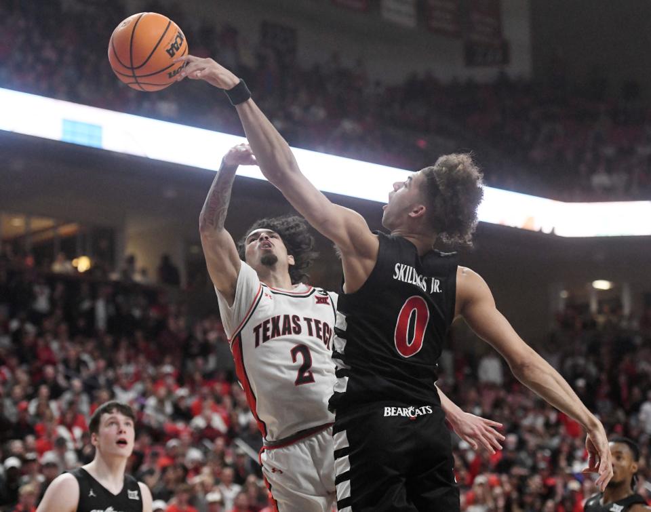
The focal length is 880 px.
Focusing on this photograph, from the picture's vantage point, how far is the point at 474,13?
84.4 feet

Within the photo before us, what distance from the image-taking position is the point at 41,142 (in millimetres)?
15375

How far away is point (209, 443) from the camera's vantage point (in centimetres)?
1167

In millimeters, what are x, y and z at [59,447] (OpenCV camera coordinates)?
(-2899, 2090, 9602)

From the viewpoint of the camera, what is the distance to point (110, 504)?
15.7 ft

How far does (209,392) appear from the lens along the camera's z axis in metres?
13.3

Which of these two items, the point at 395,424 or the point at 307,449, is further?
the point at 307,449

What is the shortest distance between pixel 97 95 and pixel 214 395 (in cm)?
665

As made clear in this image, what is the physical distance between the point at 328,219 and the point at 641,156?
72.7 feet

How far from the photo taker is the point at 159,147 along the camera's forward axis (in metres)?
16.7

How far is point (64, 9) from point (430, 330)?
712 inches

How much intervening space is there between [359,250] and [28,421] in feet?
27.4

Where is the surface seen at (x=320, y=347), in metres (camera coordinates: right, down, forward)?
(-0.03, 0.46, 4.48)

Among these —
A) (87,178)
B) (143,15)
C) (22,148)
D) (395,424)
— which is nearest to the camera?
(395,424)

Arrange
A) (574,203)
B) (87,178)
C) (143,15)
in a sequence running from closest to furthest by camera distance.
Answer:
(143,15), (87,178), (574,203)

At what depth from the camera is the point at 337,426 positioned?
334 centimetres

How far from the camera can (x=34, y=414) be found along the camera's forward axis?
10.8 meters

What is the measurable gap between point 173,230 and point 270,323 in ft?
58.5

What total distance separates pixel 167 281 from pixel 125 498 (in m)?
15.3

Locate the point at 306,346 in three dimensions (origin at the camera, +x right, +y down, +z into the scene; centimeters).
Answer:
(-10, 45, 444)

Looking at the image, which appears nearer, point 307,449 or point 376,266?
point 376,266

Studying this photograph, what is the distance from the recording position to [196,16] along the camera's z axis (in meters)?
23.6

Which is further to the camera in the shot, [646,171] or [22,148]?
[646,171]
